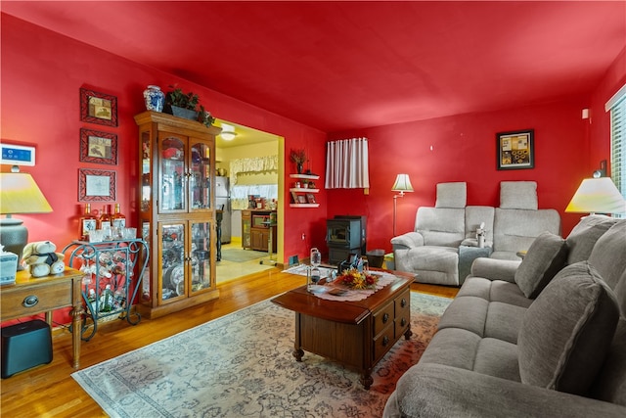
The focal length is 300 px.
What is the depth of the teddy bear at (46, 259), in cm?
198.2
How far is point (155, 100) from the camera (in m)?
2.865
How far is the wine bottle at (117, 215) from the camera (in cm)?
272.3
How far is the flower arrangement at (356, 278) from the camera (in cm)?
224.0
